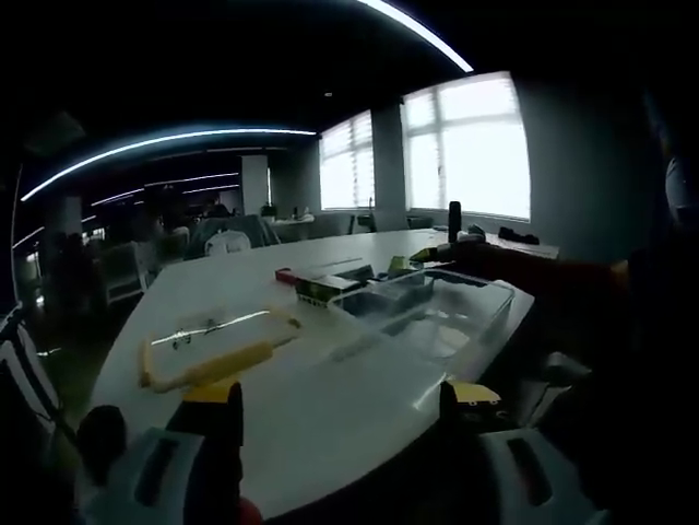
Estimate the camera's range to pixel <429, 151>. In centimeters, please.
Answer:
About 251.4 centimeters from the camera.
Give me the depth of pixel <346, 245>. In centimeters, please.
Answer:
106.4 centimeters, roughly.
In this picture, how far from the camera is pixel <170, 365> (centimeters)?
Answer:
I'd estimate 21.0 centimeters.
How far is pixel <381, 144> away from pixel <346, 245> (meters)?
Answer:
Approximately 2.714 meters.
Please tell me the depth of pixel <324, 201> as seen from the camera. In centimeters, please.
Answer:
Roughly 465.2 centimeters.
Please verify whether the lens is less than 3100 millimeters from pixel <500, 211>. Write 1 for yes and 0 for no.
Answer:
1
